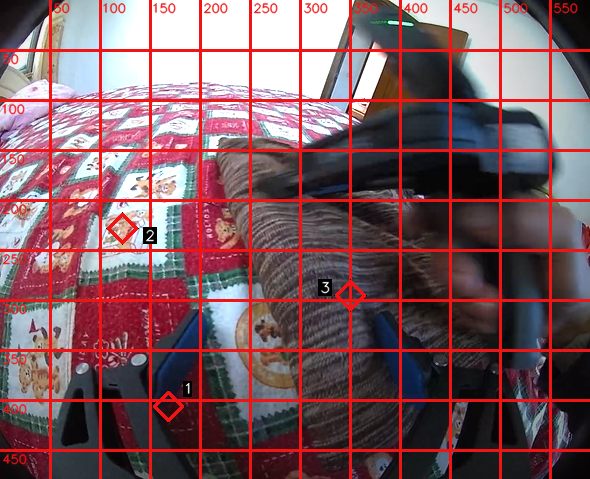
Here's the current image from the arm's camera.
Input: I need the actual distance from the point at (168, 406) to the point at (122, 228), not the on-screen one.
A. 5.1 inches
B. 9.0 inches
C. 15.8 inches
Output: A
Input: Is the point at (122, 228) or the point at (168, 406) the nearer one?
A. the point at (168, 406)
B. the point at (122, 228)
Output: A
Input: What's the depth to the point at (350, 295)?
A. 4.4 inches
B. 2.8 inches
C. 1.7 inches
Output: A
